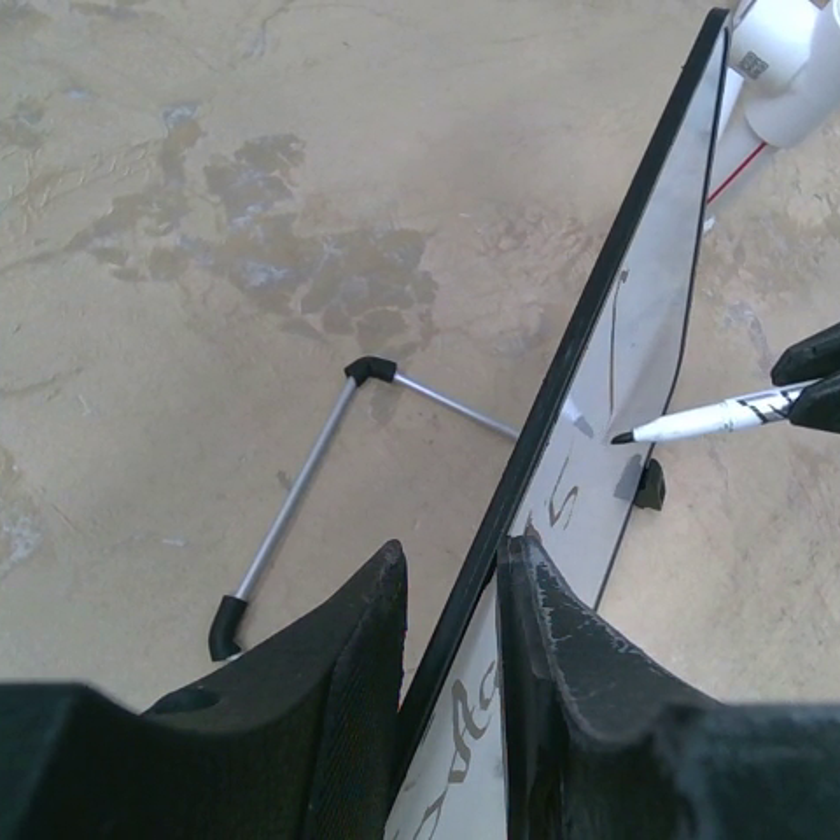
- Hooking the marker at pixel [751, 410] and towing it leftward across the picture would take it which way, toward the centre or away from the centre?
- toward the centre
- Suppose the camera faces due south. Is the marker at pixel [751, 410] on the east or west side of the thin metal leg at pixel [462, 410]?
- west
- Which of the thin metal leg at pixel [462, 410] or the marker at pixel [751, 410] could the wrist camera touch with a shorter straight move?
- the marker
